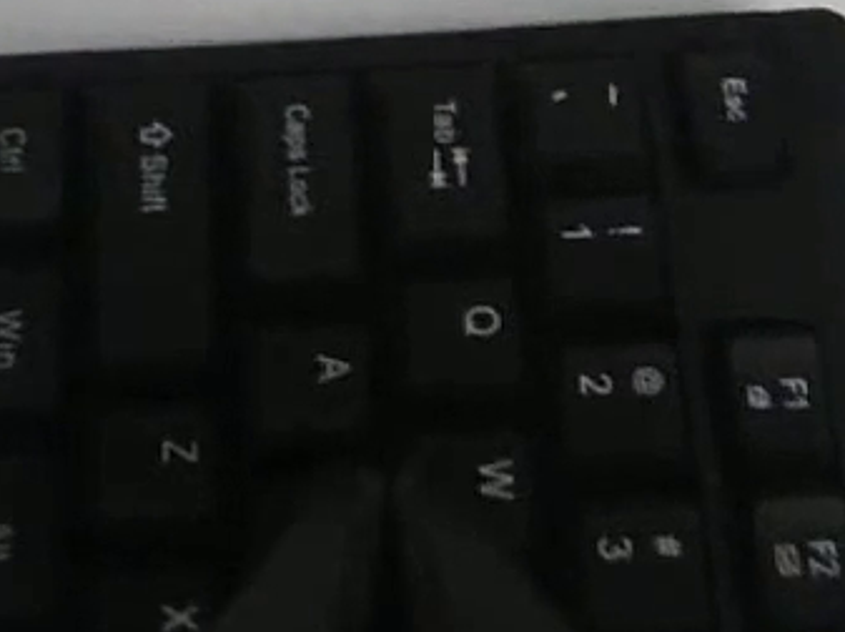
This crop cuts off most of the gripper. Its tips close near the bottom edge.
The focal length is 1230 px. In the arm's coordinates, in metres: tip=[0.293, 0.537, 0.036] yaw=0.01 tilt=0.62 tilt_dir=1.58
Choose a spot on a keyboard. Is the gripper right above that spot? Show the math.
Keyboard: at (565, 279)
Where the gripper would land: (378, 617)
Error right in the image ≈ 0.022 m
Error up in the image ≈ 0.041 m
Image right, in the arm's axes = (cos(yaw), sin(yaw)) = (cos(0.01), sin(0.01)) = (1.000, 0.010)
Image up, in the arm's axes = (-sin(yaw), cos(yaw)) = (-0.010, 1.000)
Move = error right × image right + error up × image up = 0.022 × (1.000, 0.010) + 0.041 × (-0.010, 1.000) = (0.022, 0.041) m
Target = tip + move = (0.293, 0.537) + (0.022, 0.041) = (0.315, 0.578) m
Distance to move = √(0.022² + 0.041²) = 0.047 m
Lined up (within 0.02 m)? 0.047 ≥ 0.02, so no
